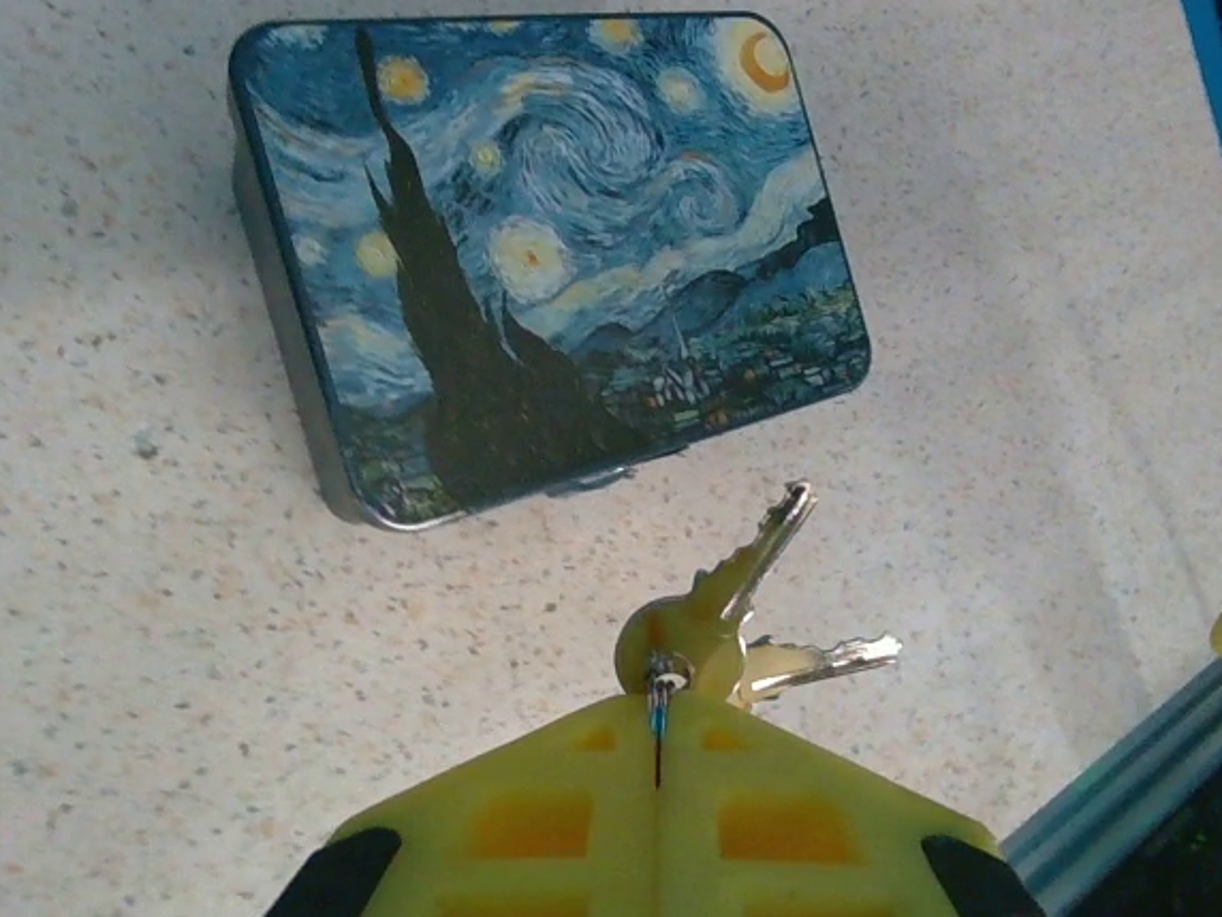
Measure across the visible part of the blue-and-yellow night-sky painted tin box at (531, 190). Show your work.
Physical size ≈ 12.7 cm
Edge pixels: (483, 20), (610, 471)
Size in pixels = √((610 - 483)² + (471 - 20)²) = 469 px
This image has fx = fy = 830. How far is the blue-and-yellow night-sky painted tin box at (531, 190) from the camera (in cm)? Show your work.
Depth = focal length · physical size / size in pixels = 830 · 12.7 / 469 = 22.5 cm
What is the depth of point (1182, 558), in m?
0.48
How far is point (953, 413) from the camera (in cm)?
40.2
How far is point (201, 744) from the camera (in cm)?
24.0
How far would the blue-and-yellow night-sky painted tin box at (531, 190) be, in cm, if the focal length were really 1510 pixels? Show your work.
Depth = focal length · physical size / size in pixels = 1510 · 12.7 / 469 = 40.9 cm
